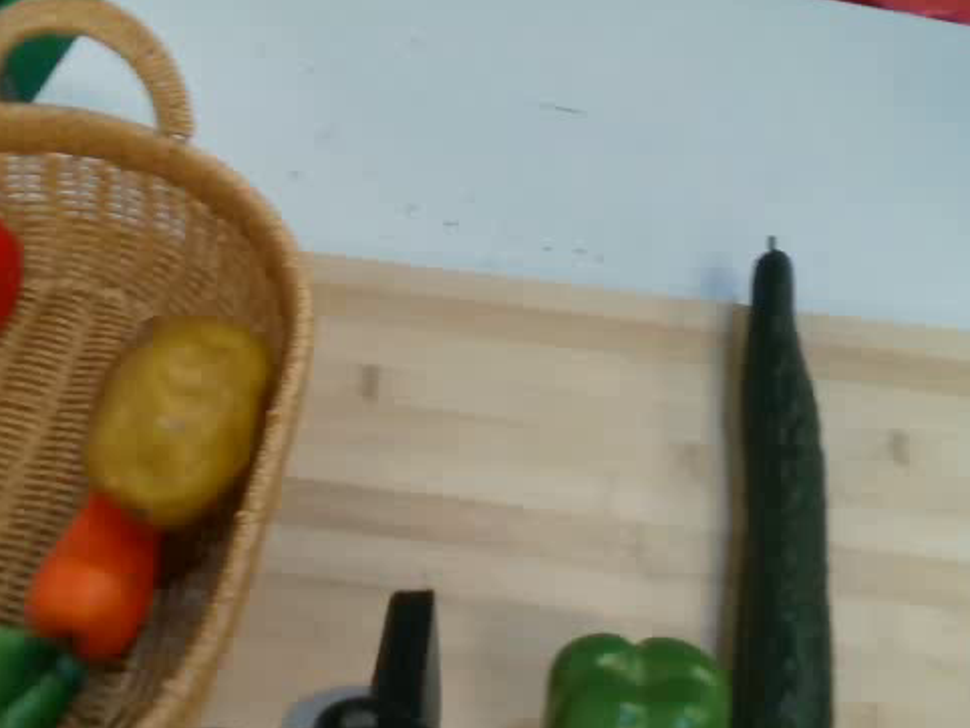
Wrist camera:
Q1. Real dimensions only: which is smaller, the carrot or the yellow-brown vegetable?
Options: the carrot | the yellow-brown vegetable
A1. the carrot

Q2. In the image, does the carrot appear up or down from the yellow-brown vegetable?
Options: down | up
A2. down

